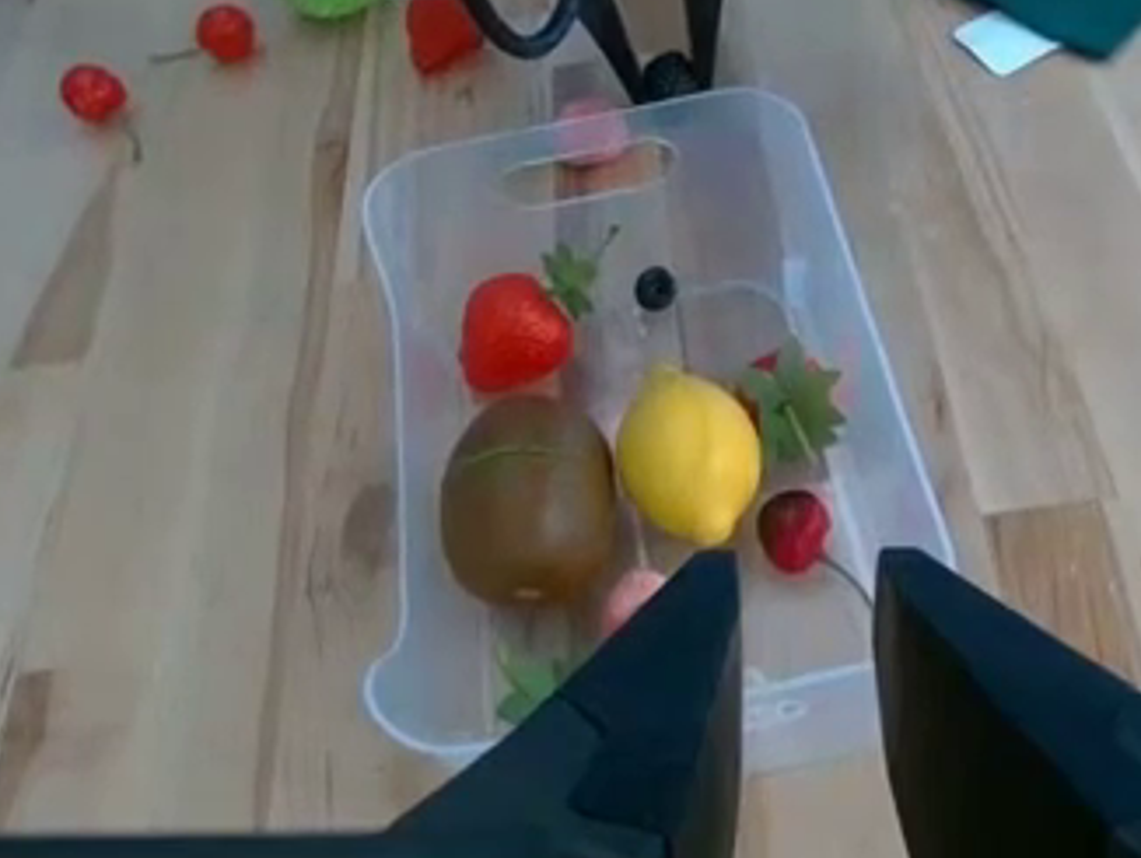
Measured side to side, is the yellow lemon at (x=691, y=453) larger than 1.9 centimetres? True or false?
=> True.
Can you tell me whether the brown kiwi at (x=526, y=502) or the red strawberry at (x=509, y=327) is closer to the camera?
=> The brown kiwi.
Depth of the yellow lemon at (x=691, y=453) from the viewer? Say it as you would aloud.
=> Thirty-three centimetres.
